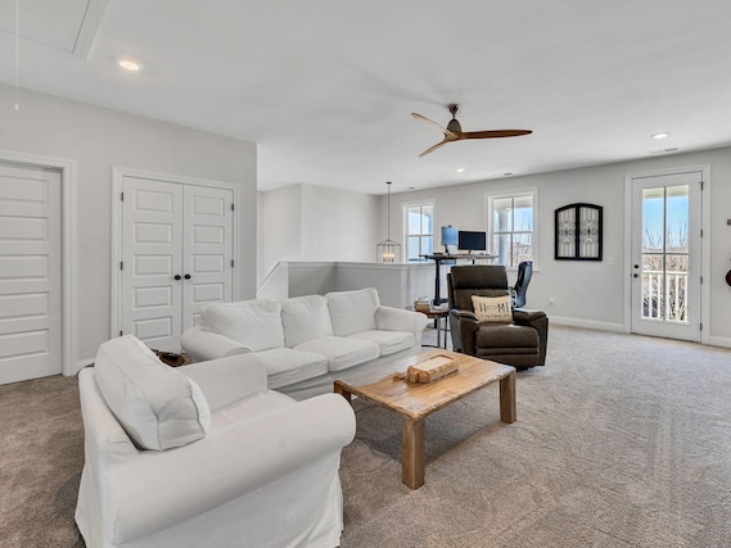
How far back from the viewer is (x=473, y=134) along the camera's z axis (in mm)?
3316

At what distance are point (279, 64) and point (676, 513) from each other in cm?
356

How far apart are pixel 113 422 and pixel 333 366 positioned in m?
1.73

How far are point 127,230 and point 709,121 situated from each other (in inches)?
239

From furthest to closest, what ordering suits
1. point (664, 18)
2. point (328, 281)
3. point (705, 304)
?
point (328, 281) → point (705, 304) → point (664, 18)

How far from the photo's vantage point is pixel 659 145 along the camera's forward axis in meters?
4.73

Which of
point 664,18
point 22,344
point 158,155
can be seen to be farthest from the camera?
point 158,155

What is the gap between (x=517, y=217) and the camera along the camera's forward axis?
6851 mm

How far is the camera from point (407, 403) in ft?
6.64

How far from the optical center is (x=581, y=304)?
19.8ft

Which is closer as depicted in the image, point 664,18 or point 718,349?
point 664,18

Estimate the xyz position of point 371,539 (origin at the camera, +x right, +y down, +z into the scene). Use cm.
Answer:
(3, 109, 157)

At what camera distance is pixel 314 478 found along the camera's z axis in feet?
4.82

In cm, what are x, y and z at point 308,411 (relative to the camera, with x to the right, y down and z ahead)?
(-21, 51, 143)

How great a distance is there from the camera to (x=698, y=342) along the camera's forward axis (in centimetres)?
497

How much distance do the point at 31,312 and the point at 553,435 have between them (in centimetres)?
441

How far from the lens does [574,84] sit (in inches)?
123

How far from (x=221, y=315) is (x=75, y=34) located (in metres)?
2.05

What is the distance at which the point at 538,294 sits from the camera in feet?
21.5

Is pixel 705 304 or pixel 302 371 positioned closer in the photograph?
pixel 302 371

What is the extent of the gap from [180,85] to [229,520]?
329cm

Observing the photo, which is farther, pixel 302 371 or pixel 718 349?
pixel 718 349

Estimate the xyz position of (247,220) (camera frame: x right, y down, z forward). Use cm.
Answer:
(-148, -67, 480)
